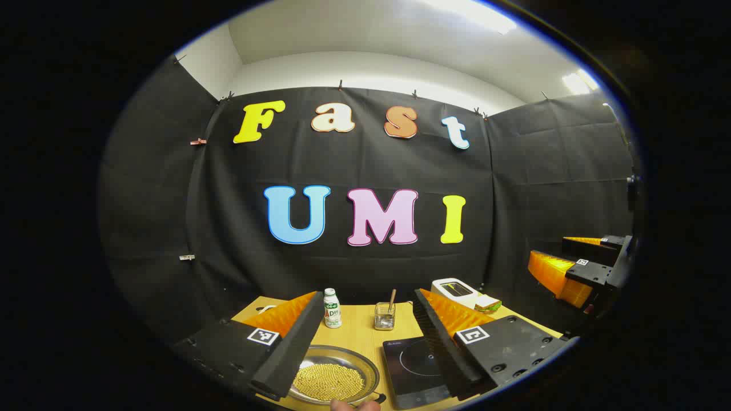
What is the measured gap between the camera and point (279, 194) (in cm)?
84.3

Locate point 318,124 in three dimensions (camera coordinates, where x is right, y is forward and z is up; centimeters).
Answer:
(-25.6, 88.2, 52.9)

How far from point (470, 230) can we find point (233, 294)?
1416 millimetres

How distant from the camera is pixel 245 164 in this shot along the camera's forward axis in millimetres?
838

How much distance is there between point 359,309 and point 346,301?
0.517ft

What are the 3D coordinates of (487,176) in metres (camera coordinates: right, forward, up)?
(0.751, 0.926, 0.226)

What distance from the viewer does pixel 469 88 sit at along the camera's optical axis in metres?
1.029

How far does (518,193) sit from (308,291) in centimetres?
131.1

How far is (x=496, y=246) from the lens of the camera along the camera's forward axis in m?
0.870

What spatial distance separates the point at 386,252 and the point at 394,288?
231 millimetres

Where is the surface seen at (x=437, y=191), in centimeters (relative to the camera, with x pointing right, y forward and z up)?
(37.5, 90.4, 10.5)

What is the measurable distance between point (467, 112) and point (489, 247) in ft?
3.383

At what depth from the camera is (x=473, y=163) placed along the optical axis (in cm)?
92.9

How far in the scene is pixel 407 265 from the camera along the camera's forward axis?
87.1cm

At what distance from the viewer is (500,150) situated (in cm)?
89.9

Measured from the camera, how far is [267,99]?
34.12 inches

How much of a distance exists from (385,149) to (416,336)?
0.960m

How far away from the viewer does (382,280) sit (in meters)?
0.862
